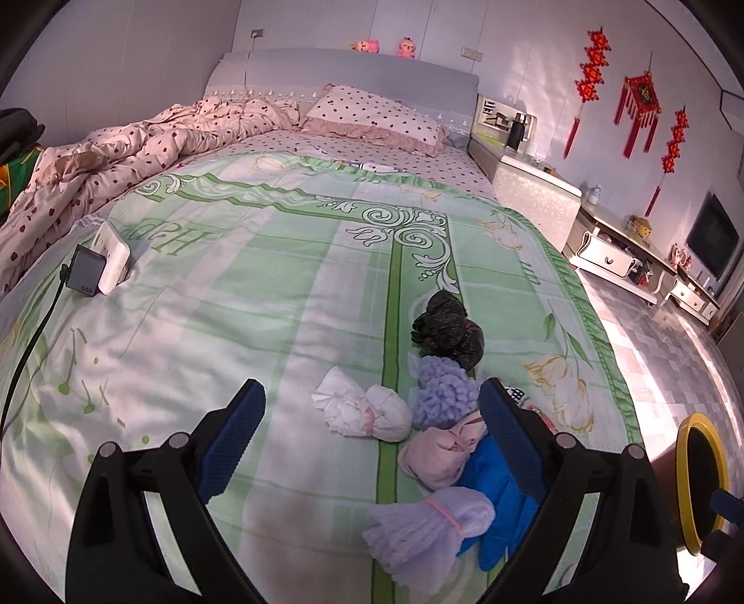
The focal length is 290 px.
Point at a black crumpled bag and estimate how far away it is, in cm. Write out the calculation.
Pixel: (447, 331)
Edges: (422, 313), (482, 356)
Apparent span = √((482 − 422)² + (356 − 313)²) = 74 px
Real span ≈ 7.4 cm
Depth = focal length × real span / apparent span = 290 × 7.4 / 74 = 29.0 cm
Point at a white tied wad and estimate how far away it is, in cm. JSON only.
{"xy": [367, 410], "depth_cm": 20.9}
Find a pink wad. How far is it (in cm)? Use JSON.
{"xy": [441, 456], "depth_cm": 17.6}
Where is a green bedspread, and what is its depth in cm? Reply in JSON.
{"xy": [261, 297], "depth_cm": 31.8}
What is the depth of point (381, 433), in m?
0.209
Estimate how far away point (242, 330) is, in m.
0.277
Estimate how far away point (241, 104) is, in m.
1.176
